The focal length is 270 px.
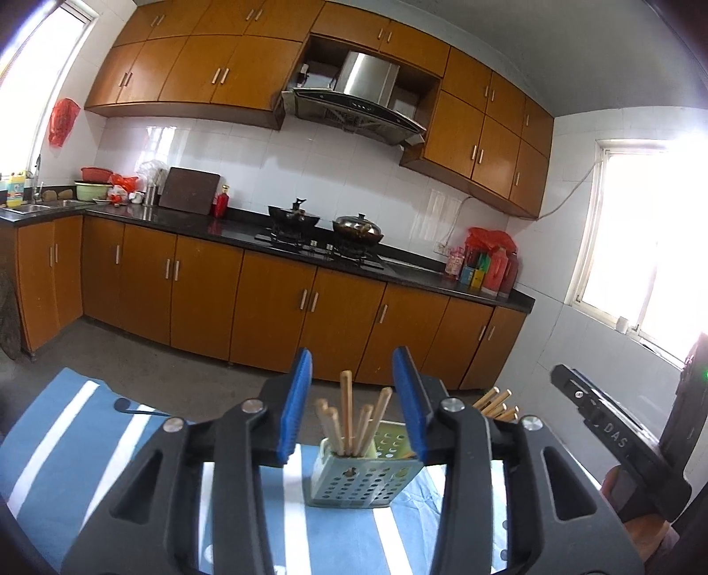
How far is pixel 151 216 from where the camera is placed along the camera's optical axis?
3.882 feet

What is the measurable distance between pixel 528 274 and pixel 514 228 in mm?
449

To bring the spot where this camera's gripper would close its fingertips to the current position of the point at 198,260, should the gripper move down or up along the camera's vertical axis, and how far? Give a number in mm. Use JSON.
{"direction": "up", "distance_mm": 175}

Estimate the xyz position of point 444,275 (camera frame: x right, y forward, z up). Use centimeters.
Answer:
(69.7, 201.0, 10.4)

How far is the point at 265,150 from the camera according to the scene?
159.7 centimetres

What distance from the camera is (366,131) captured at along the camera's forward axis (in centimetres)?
158.3

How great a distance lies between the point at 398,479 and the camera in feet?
0.937

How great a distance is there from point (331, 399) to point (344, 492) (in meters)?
1.234

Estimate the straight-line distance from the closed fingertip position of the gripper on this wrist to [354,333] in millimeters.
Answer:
1365

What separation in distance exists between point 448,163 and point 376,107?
56.8 centimetres

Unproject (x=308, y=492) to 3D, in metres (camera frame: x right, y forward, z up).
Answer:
(-0.065, 0.309, -0.295)

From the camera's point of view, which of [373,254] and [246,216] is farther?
[373,254]

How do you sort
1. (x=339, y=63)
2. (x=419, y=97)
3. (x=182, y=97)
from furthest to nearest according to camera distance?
(x=419, y=97) > (x=339, y=63) > (x=182, y=97)

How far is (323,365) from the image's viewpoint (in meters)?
1.515

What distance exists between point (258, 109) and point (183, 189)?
0.760 meters

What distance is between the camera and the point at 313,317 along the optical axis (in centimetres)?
140.7

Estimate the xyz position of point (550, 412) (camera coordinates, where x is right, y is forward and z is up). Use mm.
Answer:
(1270, 1278, -794)

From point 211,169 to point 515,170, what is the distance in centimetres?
214.3

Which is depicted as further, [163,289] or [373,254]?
[373,254]

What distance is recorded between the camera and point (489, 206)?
2.004 m

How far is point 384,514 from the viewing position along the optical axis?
0.298m

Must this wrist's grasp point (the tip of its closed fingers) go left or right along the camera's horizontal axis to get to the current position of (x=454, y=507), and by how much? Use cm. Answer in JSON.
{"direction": "right", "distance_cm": 2.5}

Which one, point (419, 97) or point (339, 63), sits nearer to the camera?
point (339, 63)

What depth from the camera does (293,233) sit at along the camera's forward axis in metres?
1.501

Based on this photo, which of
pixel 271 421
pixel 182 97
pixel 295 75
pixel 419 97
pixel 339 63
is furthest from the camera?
pixel 419 97

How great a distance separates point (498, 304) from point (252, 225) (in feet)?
5.507

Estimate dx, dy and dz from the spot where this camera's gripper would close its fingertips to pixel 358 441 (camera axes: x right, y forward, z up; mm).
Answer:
(5, 100, -111)
